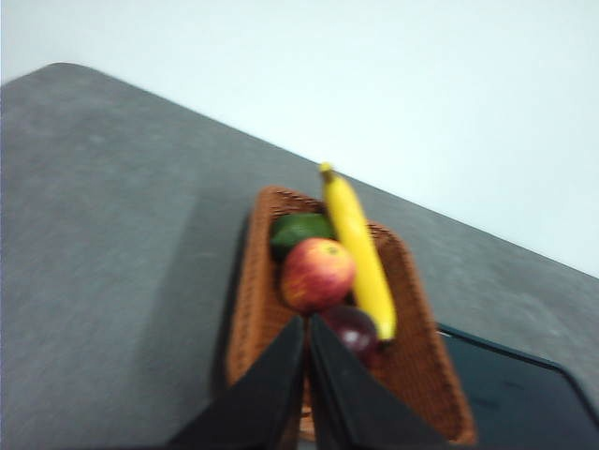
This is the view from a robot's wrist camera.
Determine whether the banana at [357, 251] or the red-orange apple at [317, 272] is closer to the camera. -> the red-orange apple
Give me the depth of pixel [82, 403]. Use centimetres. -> 27.4 centimetres
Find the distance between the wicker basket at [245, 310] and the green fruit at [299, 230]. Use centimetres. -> 14.8 centimetres
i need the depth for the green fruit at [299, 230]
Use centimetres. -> 44.4 centimetres
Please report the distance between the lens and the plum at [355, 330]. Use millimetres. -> 340 millimetres
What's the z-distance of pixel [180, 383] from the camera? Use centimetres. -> 31.5 centimetres
